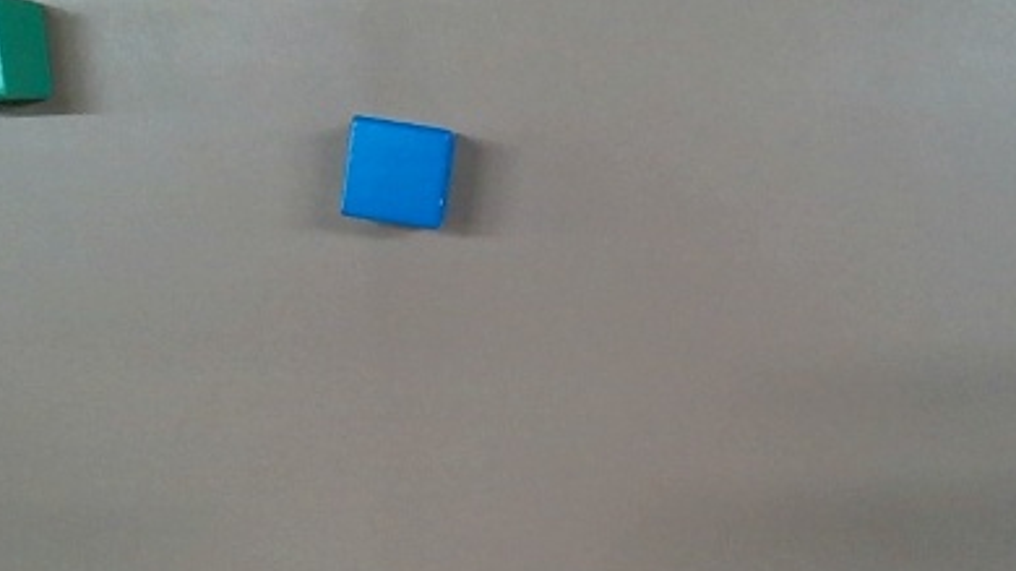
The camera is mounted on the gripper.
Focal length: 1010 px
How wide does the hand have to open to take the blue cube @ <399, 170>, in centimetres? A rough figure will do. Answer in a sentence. Edge to edge, the blue cube @ <399, 170> spans 5 cm.
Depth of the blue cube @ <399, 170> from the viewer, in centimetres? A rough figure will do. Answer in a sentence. Relative to the camera, the blue cube @ <399, 170> sits at a depth of 50 cm.
